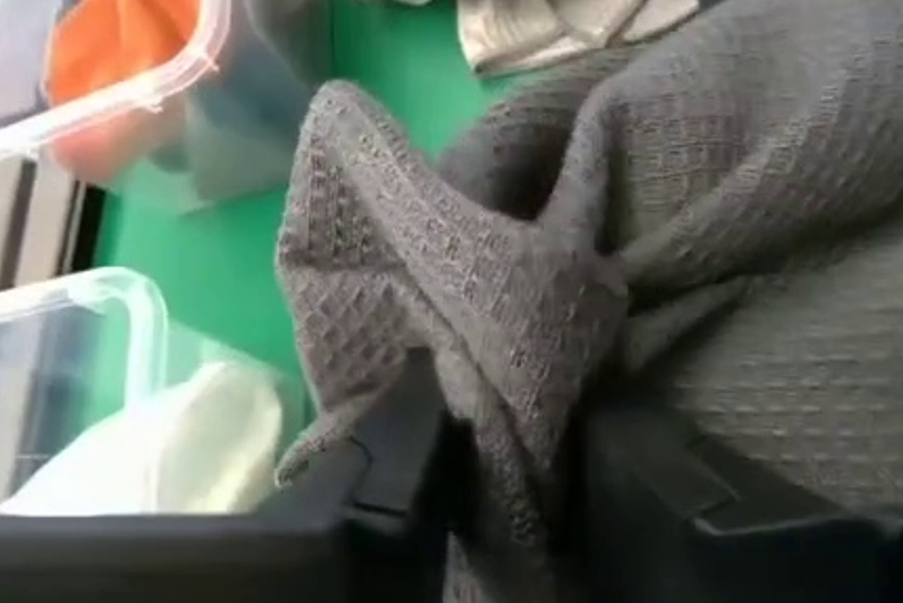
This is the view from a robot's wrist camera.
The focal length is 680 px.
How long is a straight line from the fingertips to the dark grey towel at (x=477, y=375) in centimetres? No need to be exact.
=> I'd put it at 3 centimeters.
